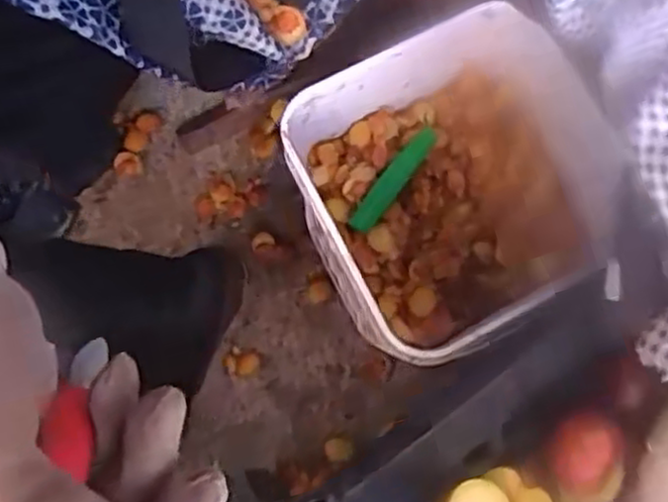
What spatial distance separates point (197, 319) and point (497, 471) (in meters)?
0.395

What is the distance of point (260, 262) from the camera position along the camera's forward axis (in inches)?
29.17

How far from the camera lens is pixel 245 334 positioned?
2.362 ft

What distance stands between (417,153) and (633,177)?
0.594 feet

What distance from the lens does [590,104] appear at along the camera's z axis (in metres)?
0.571

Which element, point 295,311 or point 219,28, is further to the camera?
point 295,311

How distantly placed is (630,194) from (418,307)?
0.193 metres

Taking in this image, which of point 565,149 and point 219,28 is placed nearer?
point 219,28

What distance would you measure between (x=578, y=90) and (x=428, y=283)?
204 millimetres

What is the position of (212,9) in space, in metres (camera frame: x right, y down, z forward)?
(-0.075, -0.149, 0.438)

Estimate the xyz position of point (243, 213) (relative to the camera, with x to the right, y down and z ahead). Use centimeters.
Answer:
(-9.2, -4.0, 75.0)

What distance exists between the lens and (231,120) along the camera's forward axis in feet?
2.495

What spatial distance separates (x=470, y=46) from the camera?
1.914ft

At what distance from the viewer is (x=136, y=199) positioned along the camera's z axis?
74.2 cm

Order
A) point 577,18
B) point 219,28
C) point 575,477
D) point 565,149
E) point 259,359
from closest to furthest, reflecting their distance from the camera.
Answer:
point 577,18 < point 575,477 < point 219,28 < point 565,149 < point 259,359

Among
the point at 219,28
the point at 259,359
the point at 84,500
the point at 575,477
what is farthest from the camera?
the point at 259,359

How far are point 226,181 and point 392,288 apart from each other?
250 millimetres

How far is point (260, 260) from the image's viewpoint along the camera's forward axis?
2.433 ft

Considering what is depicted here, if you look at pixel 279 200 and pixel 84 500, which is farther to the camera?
pixel 279 200

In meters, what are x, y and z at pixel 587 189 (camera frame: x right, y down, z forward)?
(0.208, -0.050, 0.570)

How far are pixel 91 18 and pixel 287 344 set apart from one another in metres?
0.402

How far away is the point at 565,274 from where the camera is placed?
576mm

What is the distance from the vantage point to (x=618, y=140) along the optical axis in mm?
558
